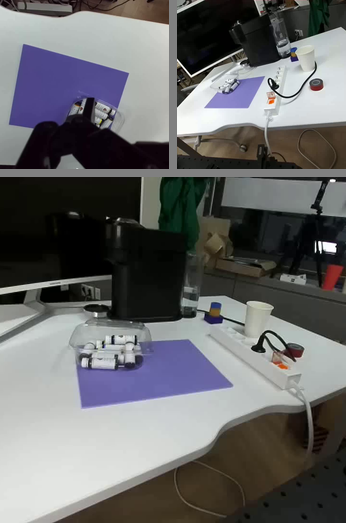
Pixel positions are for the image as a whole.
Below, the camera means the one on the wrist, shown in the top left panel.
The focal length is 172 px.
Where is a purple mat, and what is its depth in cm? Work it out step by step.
Position in the image: (57, 82)
Edge pixels: (15, 84), (119, 103)
Size in the image = √((119 − 15)² + (103 − 84)²) = 106 px
Real size ≈ 32.6 cm
Depth = focal length × real size ÷ size in the image = 172 × 32.6 ÷ 106 = 52.9 cm
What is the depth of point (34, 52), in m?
0.487
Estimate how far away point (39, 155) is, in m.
0.083
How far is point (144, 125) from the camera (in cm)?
64.9
